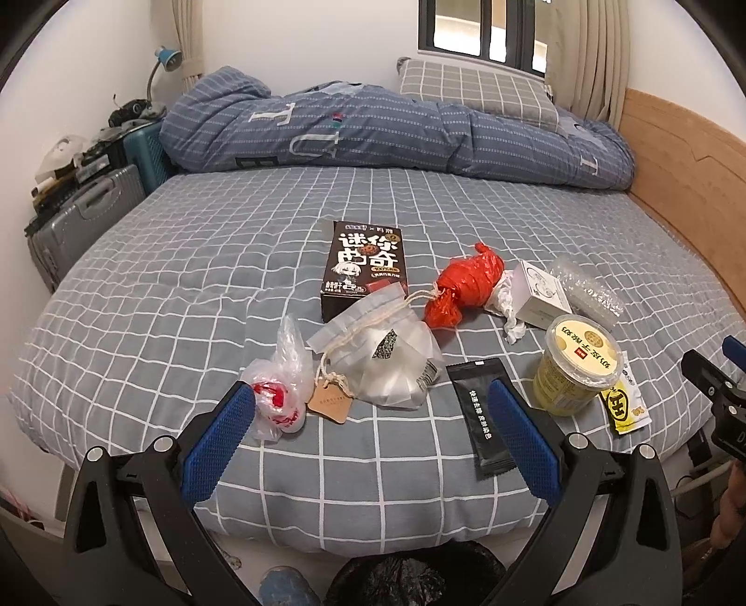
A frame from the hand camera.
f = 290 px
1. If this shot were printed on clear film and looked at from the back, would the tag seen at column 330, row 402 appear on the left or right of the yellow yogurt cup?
right
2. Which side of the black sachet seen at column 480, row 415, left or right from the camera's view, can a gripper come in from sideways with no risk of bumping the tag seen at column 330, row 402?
right
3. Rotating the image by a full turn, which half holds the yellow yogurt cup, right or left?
right
